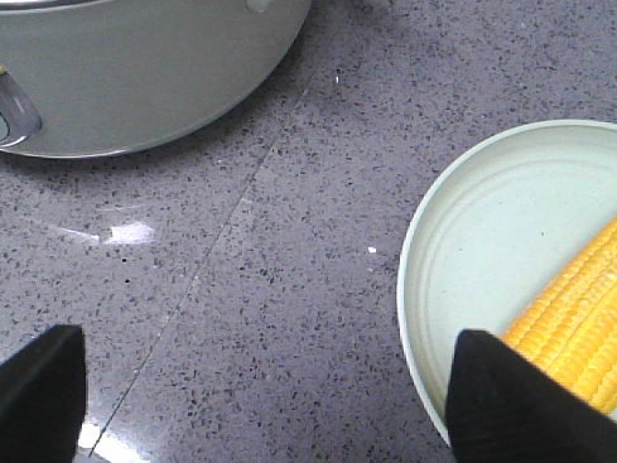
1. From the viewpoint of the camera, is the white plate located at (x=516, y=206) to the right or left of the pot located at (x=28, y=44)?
Right.
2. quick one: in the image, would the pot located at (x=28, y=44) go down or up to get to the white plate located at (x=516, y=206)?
Down.
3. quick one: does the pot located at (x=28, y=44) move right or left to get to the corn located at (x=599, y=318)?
Right.
